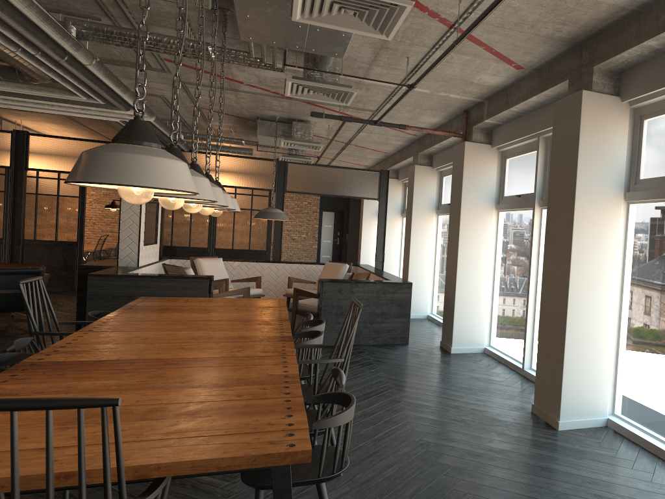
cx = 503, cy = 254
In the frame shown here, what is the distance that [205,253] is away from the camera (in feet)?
35.6

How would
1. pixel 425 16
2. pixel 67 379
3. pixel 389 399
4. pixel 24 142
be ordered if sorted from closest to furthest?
pixel 67 379 → pixel 425 16 → pixel 389 399 → pixel 24 142

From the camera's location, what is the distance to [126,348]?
9.11 feet

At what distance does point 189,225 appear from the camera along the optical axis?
35.2ft

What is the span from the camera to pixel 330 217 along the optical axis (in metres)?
17.7

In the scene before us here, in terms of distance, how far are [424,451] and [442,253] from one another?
5798 millimetres

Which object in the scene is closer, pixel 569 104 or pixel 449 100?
pixel 569 104

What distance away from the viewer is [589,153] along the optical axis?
4.25 m

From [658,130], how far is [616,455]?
8.04 ft

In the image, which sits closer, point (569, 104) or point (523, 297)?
point (569, 104)

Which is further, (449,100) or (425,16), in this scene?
(449,100)

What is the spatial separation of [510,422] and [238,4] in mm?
3561

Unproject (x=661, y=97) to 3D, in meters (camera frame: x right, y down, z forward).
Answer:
(1.18, -1.18, 4.04)

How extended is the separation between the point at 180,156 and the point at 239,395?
1.07 m

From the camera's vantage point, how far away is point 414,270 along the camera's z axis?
943cm

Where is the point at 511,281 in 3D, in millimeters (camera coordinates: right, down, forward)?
(93, 325, 6573)

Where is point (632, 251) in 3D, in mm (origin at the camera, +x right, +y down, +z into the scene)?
(1050, -31, 4396)

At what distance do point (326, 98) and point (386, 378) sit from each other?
2.81 m

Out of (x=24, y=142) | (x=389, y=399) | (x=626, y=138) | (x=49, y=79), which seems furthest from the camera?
(x=24, y=142)

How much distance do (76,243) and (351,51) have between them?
27.6 feet

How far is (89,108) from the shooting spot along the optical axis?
6.34 metres

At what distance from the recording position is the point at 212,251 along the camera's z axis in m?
10.9

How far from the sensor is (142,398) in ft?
6.63
